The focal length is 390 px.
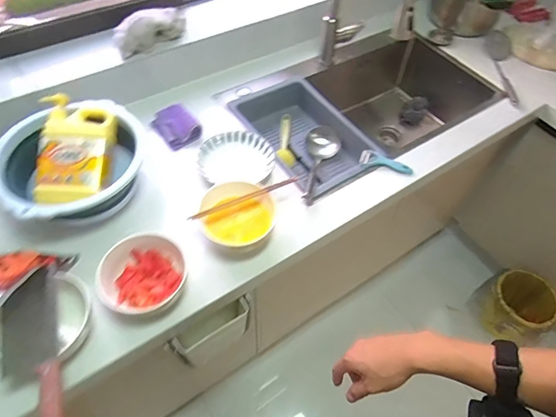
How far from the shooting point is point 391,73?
1386 millimetres

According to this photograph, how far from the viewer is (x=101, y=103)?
2.894 ft

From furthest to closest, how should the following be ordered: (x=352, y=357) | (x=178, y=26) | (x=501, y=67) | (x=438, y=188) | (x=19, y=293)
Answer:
(x=438, y=188) > (x=501, y=67) > (x=178, y=26) > (x=19, y=293) > (x=352, y=357)

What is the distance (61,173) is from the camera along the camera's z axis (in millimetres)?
805

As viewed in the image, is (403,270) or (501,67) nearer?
(501,67)

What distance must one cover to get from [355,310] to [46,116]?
1.722 meters

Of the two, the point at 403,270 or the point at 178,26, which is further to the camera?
the point at 403,270

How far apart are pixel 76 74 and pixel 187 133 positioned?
0.319 metres

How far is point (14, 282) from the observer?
65.3 centimetres

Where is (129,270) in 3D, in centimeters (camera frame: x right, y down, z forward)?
(-27.4, 11.6, 73.7)

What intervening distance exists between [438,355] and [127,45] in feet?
3.087

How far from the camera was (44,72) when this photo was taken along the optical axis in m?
0.983

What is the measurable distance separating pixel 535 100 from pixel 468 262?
0.946 meters

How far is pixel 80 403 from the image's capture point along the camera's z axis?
1044 millimetres

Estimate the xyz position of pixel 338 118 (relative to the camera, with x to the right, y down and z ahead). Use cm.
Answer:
(16.2, -23.9, 105.1)

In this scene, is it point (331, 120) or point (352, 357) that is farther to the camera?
point (331, 120)

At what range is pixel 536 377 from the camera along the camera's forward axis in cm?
40.2

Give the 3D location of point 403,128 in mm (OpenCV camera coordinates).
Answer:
(428, -272, 1330)

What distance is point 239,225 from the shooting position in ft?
2.582

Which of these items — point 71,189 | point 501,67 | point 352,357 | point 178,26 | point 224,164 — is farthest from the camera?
point 501,67

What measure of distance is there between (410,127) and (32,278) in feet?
3.773

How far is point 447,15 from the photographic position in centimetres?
124.9

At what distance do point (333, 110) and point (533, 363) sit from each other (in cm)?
78.8
